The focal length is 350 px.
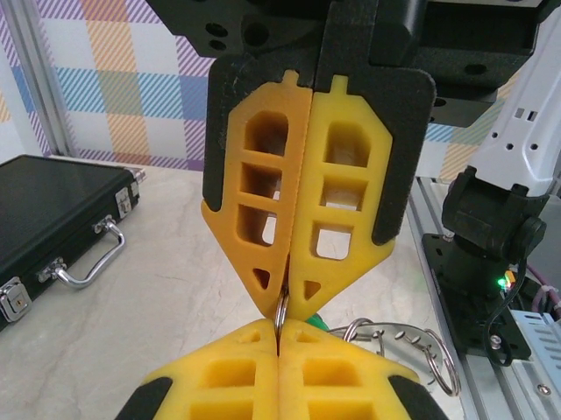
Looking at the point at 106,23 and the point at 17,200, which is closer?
the point at 17,200

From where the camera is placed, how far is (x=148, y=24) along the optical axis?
630 mm

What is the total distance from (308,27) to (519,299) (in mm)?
469

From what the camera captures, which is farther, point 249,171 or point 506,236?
point 506,236

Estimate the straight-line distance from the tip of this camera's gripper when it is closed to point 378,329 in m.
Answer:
0.30

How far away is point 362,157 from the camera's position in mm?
84

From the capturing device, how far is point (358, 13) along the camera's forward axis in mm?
72

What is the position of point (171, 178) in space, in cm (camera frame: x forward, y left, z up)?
(64.6, 19.5, 6.2)

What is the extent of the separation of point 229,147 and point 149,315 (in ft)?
1.10

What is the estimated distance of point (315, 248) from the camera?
3.56 inches

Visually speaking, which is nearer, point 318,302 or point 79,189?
point 318,302

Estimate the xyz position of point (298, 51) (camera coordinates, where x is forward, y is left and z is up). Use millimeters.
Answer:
(78, -5, 36)

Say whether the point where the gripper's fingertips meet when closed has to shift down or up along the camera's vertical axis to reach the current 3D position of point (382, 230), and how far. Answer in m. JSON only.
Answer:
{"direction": "up", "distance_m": 0.031}

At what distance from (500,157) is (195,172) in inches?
19.88

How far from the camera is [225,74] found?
8.1 cm

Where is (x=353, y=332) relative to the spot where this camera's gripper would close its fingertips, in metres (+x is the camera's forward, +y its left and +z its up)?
(0.257, -0.079, -0.089)

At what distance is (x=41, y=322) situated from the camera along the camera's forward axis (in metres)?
0.35

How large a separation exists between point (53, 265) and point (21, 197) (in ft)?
0.41

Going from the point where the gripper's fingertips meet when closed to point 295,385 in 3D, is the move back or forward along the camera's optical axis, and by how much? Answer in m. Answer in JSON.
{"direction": "back", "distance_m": 0.031}

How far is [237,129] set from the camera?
0.273 feet

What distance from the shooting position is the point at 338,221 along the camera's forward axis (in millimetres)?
83

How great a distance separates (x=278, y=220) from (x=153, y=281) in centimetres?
36.7

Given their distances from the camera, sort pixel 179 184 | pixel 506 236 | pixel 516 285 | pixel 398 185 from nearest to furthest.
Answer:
pixel 398 185 → pixel 506 236 → pixel 516 285 → pixel 179 184

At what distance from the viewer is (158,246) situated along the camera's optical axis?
1.538ft

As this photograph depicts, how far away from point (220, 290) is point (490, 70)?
0.36 meters

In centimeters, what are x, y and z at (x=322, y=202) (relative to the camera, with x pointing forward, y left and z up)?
(8.6, -1.2, 0.2)

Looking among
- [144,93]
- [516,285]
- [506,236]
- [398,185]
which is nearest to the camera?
[398,185]
